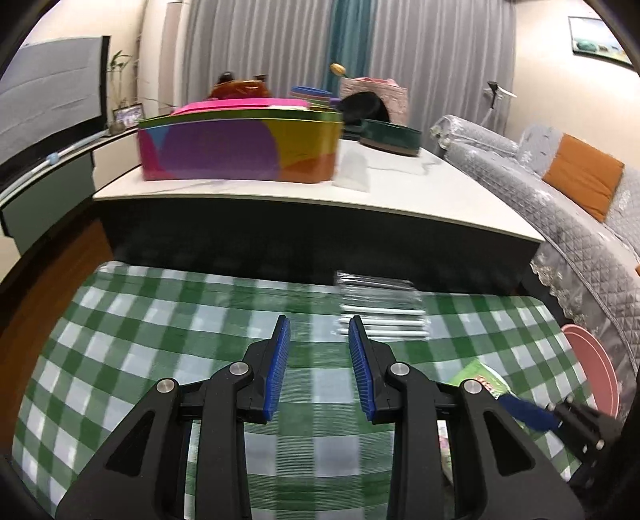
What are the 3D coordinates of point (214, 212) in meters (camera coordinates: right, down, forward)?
(-0.101, -0.047, 0.217)

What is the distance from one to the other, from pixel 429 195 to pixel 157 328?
32.8 centimetres

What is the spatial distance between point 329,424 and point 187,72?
2.347m

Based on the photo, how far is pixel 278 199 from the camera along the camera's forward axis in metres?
0.210

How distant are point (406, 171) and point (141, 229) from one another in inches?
14.44

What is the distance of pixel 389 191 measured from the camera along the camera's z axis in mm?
248

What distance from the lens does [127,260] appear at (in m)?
0.251

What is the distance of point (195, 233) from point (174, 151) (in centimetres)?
9.6

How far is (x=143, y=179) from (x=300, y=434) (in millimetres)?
313

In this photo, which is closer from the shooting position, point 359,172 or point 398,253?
point 398,253

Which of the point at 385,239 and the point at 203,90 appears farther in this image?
the point at 203,90

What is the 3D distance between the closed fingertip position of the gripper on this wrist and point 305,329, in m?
0.097

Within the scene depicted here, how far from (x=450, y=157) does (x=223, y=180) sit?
1.530 metres

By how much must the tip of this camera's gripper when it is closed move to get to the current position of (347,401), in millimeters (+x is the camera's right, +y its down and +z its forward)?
(21, 73, 37)

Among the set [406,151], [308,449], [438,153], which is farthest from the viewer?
[438,153]

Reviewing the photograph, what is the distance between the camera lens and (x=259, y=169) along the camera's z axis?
22.9 cm

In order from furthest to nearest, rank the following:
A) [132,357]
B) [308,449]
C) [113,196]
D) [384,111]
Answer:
[384,111]
[113,196]
[132,357]
[308,449]

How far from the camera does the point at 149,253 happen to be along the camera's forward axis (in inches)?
9.59

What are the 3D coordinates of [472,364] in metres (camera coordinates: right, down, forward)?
(0.152, 0.103, 0.196)

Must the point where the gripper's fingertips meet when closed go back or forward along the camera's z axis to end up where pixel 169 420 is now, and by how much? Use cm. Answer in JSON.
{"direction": "back", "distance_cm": 8.1}

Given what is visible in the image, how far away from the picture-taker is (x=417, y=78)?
4.873 ft

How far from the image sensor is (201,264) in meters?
0.251

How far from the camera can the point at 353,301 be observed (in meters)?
0.249

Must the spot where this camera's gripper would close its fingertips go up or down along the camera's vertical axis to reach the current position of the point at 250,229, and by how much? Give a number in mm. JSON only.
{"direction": "up", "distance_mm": 65}

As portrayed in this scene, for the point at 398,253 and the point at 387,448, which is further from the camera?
the point at 398,253

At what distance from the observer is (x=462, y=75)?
1.398 meters

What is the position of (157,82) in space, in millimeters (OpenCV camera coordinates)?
(-1101, -1210, 1050)
